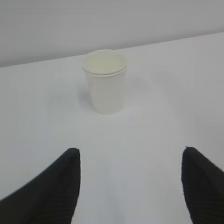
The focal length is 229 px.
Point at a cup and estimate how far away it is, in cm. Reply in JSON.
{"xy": [105, 82], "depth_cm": 32.6}
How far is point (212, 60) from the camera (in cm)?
51.3
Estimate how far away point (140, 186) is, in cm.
26.7
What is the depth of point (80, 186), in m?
0.269
